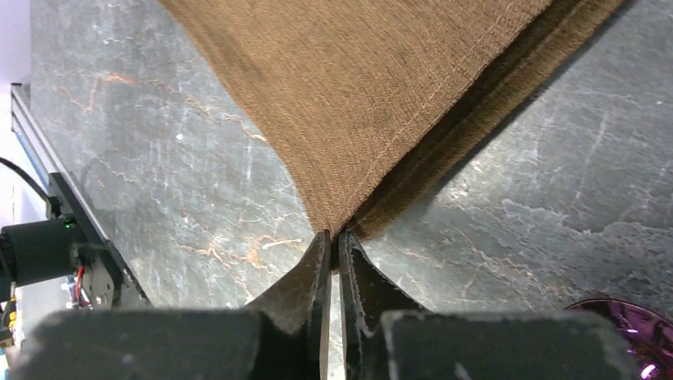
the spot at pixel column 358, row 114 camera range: 170 millimeters
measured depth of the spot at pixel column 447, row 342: 32 millimeters
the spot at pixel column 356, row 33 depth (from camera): 166 millimeters
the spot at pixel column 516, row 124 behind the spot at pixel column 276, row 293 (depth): 42 millimeters
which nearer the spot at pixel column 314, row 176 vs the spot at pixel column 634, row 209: the spot at pixel column 634, row 209
